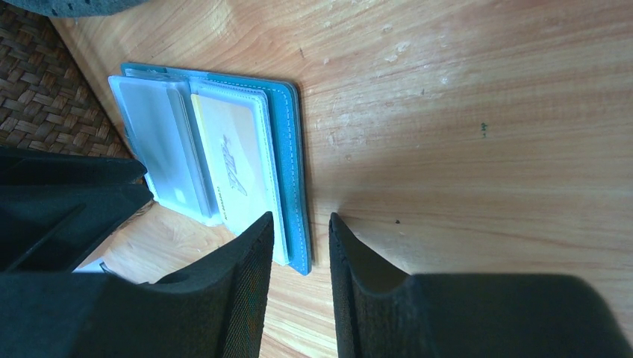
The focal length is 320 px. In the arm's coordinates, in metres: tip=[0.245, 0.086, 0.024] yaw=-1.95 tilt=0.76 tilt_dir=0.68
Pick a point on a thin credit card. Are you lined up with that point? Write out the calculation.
Thin credit card: pixel (236, 145)
Going straight down, the gripper lands at: (307, 214)
Gap right in the image ≈ -0.040 m
Gap up in the image ≈ 0.026 m
Image right, in the arm's axes = (cos(yaw), sin(yaw)) = (cos(-1.95), sin(-1.95)) = (-0.370, -0.929)
Image up, in the arm's axes = (-sin(yaw), cos(yaw)) = (0.929, -0.370)
Move = gap right × image right + gap up × image up = -0.040 × (-0.370, -0.929) + 0.026 × (0.929, -0.370) = (0.039, 0.028) m
Target = tip + move = (0.245, 0.086) + (0.039, 0.028) = (0.284, 0.114) m
Length of the move = √(0.039² + 0.028²) = 0.048 m
Lined up (within 0.02 m)? 0.048 ≥ 0.02, so no
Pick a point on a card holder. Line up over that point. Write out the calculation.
Card holder: pixel (218, 118)
Going straight down, the gripper lands at: (307, 214)
Gap right in the image ≈ -0.051 m
Gap up in the image ≈ 0.037 m
Image right, in the arm's axes = (cos(yaw), sin(yaw)) = (cos(-1.95), sin(-1.95)) = (-0.370, -0.929)
Image up, in the arm's axes = (-sin(yaw), cos(yaw)) = (0.929, -0.370)
Move = gap right × image right + gap up × image up = -0.051 × (-0.370, -0.929) + 0.037 × (0.929, -0.370) = (0.053, 0.034) m
Target = tip + move = (0.245, 0.086) + (0.053, 0.034) = (0.298, 0.120) m
Length of the move = √(0.053² + 0.034²) = 0.063 m
Already lined up (within 0.02 m)? 0.063 ≥ 0.02, so no
